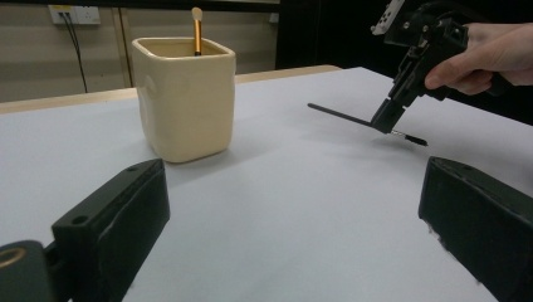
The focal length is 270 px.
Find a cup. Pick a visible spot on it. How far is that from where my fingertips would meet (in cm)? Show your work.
Where the fingertips would meet: pixel (290, 169), depth ≈ 11.4 cm
Cup: pixel (184, 82), depth ≈ 23.5 cm
Ahead = object depth - fingertip depth = 23.5 - 11.4 = 12.1 cm
Right of the fingertips ≈ -8.1 cm
Down from the fingertips ≈ -6.7 cm
Total distance = √(ahead² + right² + down²) = √(12.1² + (-8.1)² + (-6.7)²) = 16.0 cm
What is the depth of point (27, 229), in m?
0.201
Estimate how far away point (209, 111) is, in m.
0.266
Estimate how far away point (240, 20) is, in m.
1.647
